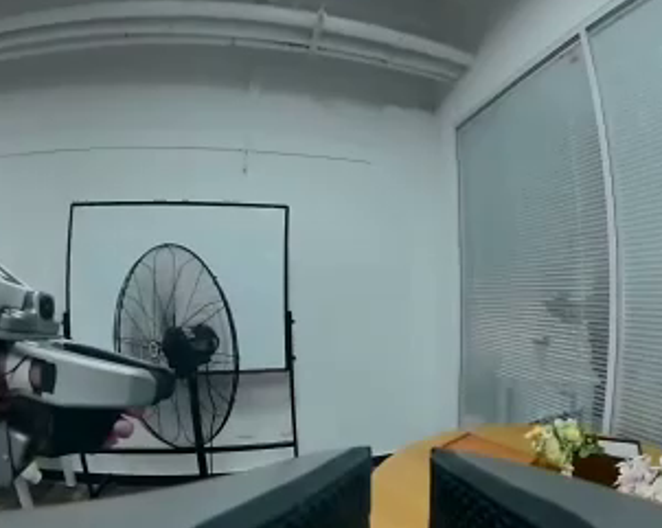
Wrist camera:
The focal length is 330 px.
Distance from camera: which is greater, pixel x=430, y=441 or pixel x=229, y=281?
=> pixel x=229, y=281
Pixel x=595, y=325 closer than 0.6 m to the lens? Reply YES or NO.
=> NO
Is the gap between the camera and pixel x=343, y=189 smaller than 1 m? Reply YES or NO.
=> NO
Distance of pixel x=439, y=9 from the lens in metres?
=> about 2.26 m
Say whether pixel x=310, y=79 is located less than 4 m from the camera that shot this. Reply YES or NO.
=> YES
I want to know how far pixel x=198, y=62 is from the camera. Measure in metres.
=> about 2.19 m
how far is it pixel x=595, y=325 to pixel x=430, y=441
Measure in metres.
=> about 0.80 m
